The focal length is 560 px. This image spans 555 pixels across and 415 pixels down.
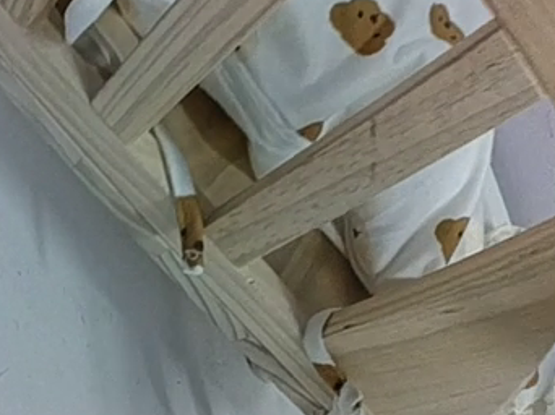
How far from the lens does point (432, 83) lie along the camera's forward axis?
0.535 feet

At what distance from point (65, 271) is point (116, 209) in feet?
0.29

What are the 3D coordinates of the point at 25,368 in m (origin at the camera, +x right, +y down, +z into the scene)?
(-0.136, 0.091, 0.274)

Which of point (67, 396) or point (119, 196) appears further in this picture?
point (67, 396)

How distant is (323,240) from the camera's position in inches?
12.88

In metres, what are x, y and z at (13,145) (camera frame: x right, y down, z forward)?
(-0.165, -0.039, 0.320)

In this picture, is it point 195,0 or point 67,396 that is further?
point 67,396

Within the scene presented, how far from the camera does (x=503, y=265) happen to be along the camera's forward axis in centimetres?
19.2

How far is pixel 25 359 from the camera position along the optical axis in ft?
0.91

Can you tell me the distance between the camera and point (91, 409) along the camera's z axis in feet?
0.96

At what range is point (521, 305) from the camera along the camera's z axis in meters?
0.19

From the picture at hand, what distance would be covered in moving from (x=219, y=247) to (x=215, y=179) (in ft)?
0.19

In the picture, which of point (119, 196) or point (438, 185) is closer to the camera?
point (119, 196)

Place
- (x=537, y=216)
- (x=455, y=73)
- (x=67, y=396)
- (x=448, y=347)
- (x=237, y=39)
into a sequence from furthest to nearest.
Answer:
(x=537, y=216), (x=67, y=396), (x=448, y=347), (x=237, y=39), (x=455, y=73)

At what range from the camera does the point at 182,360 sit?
1.139ft

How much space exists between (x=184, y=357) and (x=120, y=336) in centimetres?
4.7

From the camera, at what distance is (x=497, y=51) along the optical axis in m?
0.15

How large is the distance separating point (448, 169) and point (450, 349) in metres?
0.14

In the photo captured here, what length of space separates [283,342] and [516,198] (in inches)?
28.38

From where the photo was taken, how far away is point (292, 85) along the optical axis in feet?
0.91

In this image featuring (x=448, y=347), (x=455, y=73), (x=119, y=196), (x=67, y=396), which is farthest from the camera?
(x=67, y=396)

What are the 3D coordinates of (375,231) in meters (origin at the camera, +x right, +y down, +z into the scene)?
(0.056, 0.013, 0.314)
